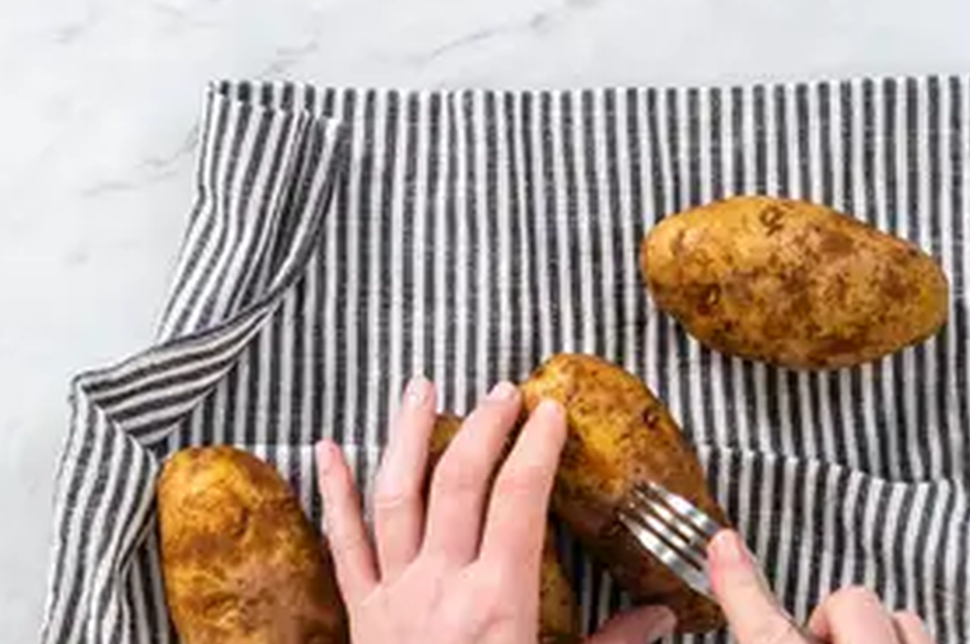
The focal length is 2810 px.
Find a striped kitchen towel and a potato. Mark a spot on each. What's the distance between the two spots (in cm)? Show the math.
Striped kitchen towel: pixel (488, 302), depth ≈ 111.5 cm
Potato: pixel (793, 281), depth ≈ 105.2 cm
Offset across the image ≈ 11.5 cm
Depth offset = 111.5 − 105.2 = 6.3 cm
Straight-line distance = √(offset across the image² + depth offset²) = √(11.5² + 6.3²) = 13.1 cm
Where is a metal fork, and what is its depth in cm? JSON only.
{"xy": [691, 568], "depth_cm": 103.2}
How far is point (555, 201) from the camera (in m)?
1.123
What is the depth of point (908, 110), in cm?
112.5
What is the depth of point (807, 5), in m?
1.164
